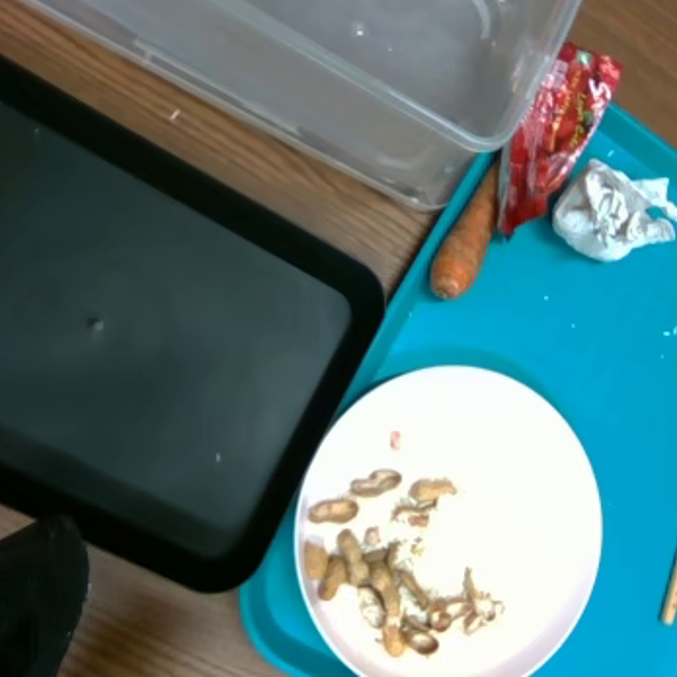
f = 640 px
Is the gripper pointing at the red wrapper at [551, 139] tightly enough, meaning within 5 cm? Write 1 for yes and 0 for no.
0
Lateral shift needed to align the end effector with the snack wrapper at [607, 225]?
right 13.3 cm
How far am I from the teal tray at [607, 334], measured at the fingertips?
roughly 36.4 cm
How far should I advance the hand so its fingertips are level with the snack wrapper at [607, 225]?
roughly 30.5 cm
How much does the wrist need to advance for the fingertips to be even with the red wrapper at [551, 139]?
roughly 34.7 cm
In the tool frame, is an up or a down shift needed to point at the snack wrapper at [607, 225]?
down
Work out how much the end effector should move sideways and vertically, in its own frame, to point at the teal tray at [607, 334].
right 14.7 cm / down 12.0 cm
